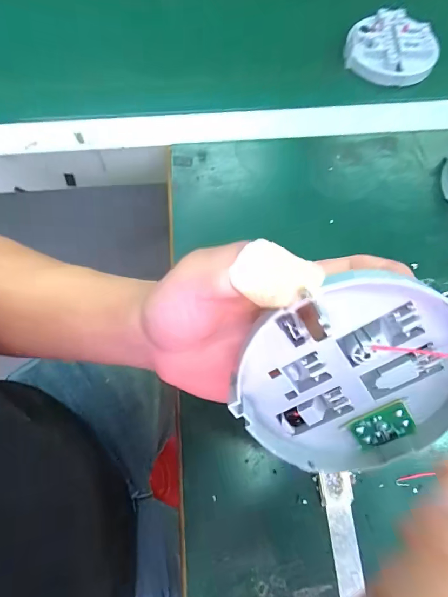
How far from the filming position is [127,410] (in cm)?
42.2

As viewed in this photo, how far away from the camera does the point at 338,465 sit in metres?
0.181

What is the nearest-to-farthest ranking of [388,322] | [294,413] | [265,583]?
[388,322] < [294,413] < [265,583]

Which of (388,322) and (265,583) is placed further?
(265,583)

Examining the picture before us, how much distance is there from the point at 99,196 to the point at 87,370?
211 mm

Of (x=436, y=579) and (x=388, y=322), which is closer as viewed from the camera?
(x=436, y=579)

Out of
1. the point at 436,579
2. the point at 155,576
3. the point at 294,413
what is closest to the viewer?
the point at 436,579

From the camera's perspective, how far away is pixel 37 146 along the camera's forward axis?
36.1cm

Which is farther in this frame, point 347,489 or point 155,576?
point 155,576

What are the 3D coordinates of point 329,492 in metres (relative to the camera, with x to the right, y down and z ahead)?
(0.077, 0.143, 0.255)

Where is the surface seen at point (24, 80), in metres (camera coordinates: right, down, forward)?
(-0.575, -0.628, 1.029)

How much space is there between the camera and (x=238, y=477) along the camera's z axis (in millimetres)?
268

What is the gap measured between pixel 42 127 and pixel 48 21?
2.337 ft

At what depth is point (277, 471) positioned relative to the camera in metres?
0.264

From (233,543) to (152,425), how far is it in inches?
7.68

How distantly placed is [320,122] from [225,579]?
43.4 cm

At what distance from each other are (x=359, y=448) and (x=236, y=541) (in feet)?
0.443

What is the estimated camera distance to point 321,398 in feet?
0.568

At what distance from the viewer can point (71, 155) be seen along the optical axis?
36.9 cm

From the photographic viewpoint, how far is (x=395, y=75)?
1.335 ft

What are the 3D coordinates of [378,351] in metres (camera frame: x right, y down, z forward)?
(0.067, 0.024, 0.153)

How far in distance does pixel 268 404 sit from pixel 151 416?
0.938ft

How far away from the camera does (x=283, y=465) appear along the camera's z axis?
0.264 meters
